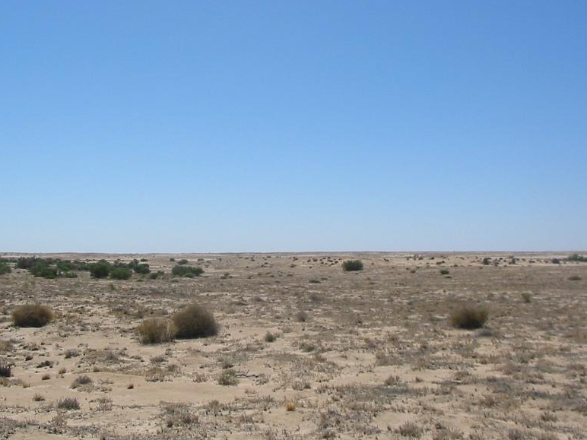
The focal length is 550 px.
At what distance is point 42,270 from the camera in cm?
5688

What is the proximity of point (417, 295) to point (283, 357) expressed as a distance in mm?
22657

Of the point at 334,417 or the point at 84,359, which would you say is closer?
the point at 334,417

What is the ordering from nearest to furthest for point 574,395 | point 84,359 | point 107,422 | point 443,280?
point 107,422 < point 574,395 < point 84,359 < point 443,280

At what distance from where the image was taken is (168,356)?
1858 cm

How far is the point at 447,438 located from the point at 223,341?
12.7 m

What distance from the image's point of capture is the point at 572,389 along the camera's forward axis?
43.8 feet

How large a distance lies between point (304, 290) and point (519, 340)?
23.8 meters

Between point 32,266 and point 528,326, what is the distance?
2600 inches

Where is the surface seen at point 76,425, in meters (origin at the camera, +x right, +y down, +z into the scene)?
(-4.17, 3.97, 10.56)

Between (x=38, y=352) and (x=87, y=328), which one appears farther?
(x=87, y=328)

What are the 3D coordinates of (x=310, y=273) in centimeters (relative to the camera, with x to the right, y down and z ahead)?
(207, 662, 6740)

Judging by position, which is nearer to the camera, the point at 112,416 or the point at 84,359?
the point at 112,416

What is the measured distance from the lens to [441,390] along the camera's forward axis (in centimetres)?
1331

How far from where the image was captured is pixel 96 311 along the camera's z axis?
1163 inches

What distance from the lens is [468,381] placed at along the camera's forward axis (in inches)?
564

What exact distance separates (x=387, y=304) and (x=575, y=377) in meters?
18.5

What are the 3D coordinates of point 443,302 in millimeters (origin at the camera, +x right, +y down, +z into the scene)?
(9000, 4992, 33322)

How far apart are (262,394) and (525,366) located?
7932 mm

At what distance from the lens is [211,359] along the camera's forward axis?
18.1 meters

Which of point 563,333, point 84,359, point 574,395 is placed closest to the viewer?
point 574,395

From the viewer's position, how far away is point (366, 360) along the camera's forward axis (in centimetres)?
1735

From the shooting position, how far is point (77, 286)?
43881 millimetres
